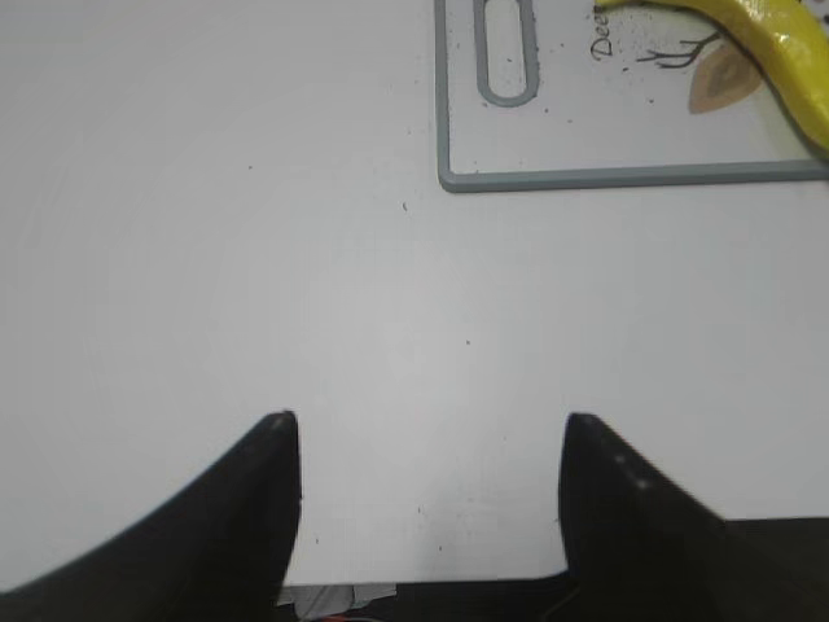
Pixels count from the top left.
Q: How far must I translate sideways so my jaws align with the board at <622, 175>? Answer in m. Reply in plain English.
A: Seen from the wrist camera, the board at <622, 175> is offset from the fingertips by 0.120 m right.
Q: Could you estimate how far the board at <622, 175> is from the camera? Answer in m. Reply in plain English.
A: The camera sees the board at <622, 175> at a depth of 0.388 m.
